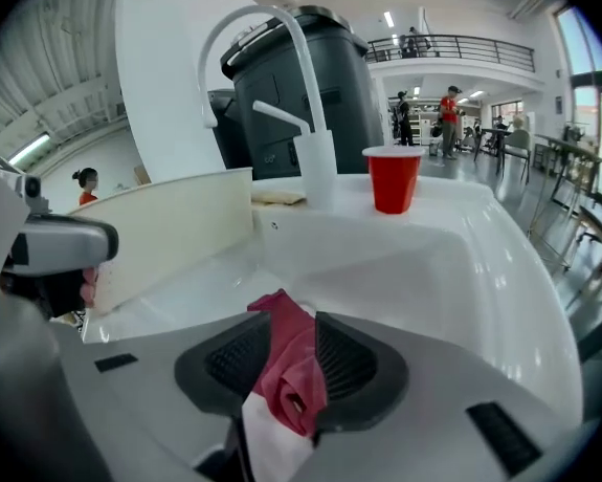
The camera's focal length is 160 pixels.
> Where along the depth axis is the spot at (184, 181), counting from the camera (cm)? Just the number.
18.1
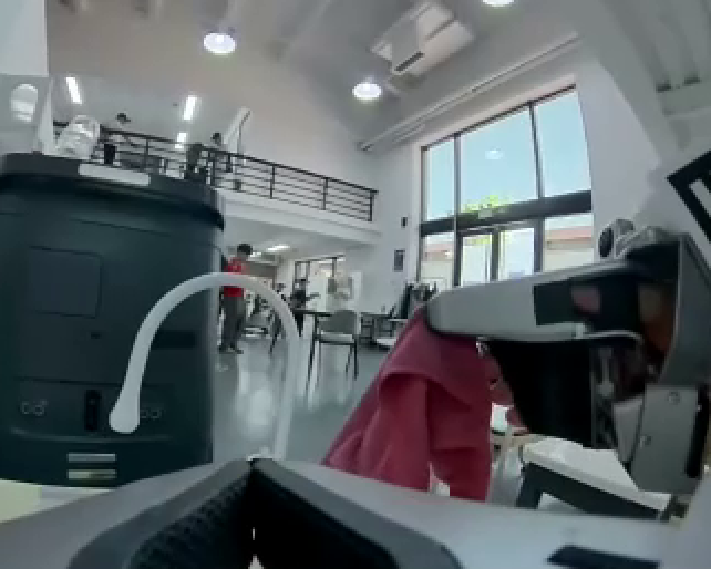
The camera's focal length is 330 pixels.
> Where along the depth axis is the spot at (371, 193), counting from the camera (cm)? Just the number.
722.1
